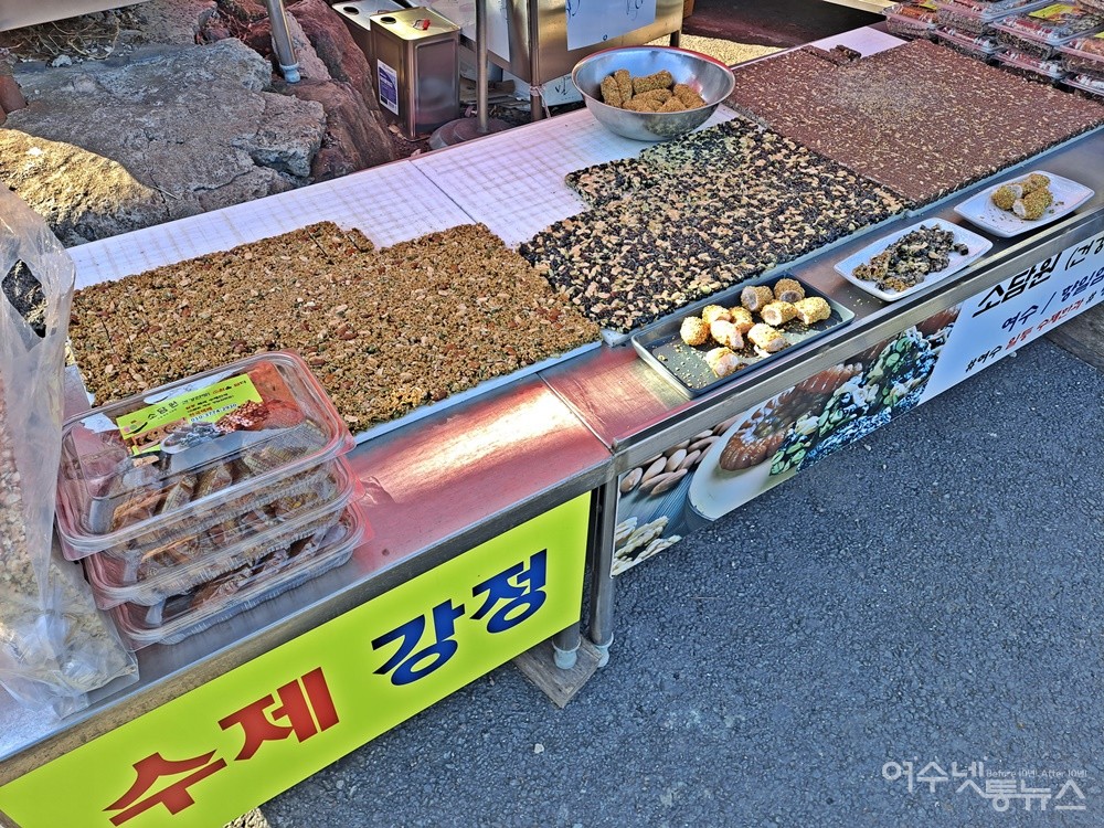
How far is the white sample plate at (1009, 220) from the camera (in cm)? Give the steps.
Edge pixels: (954, 211), (1093, 191)
Actual size ~ 25.9 cm
Size in the image = sqrt((1093 - 954)**2 + (211 - 191)**2) = 140 px
Focal length ~ 770 px
Depth = focal length * actual size / size in the image = 770 * 25.9 / 140 = 142.4 cm
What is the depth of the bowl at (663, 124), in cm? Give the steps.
Edge pixels: (571, 80), (735, 80)
Actual size ~ 33.8 cm
Size in the image = 735 - 571 = 164 px
Depth = focal length * actual size / size in the image = 770 * 33.8 / 164 = 158.7 cm
